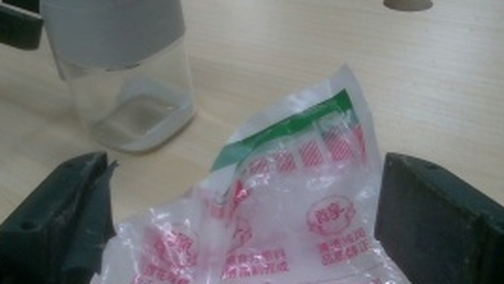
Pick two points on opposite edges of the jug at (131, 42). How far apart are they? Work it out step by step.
Physical span ≈ 8.7 cm
Edges: (59, 69), (183, 24)
Apparent span = √((183 − 59)² + (69 − 24)²) = 132 px
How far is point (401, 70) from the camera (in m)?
0.338
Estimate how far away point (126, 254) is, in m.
0.167
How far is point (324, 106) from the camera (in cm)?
19.2
